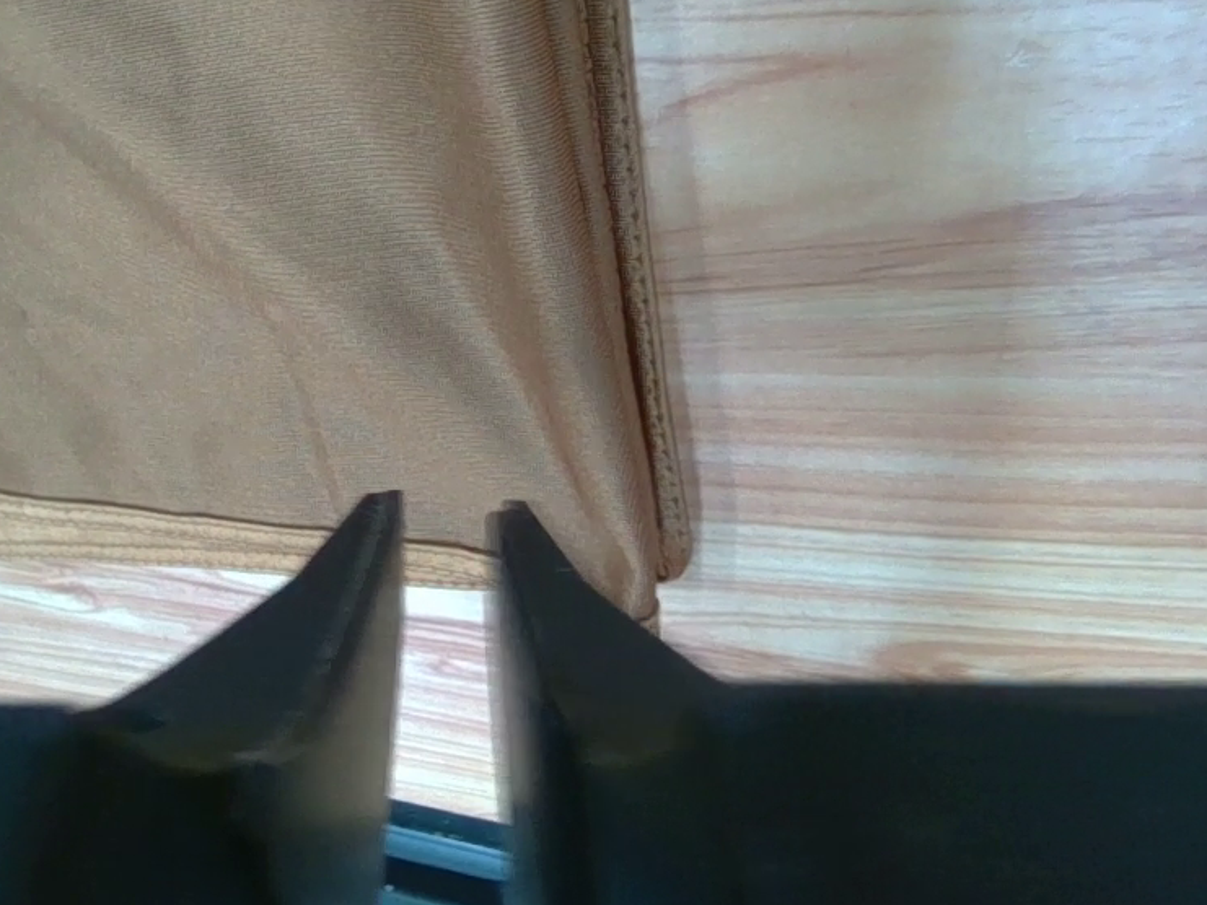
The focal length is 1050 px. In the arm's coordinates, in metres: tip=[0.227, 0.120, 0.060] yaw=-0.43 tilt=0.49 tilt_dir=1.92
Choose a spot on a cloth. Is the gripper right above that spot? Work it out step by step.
Cloth: at (109, 108)
Going straight down, the gripper lands at: (542, 356)
Error right in the image ≈ -0.084 m
Error up in the image ≈ 0.039 m
Image right, in the arm's axes = (cos(yaw), sin(yaw)) = (cos(-0.43), sin(-0.43)) = (0.909, -0.417)
Image up, in the arm's axes = (-sin(yaw), cos(yaw)) = (0.417, 0.909)
Move = error right × image right + error up × image up = -0.084 × (0.909, -0.417) + 0.039 × (0.417, 0.909) = (-0.060, 0.070) m
Target = tip + move = (0.227, 0.120) + (-0.060, 0.070) = (0.167, 0.190) m
Length of the move = √((-0.060)² + 0.070²) = 0.092 m
Lined up (within 0.02 m)? 0.092 ≥ 0.02, so no
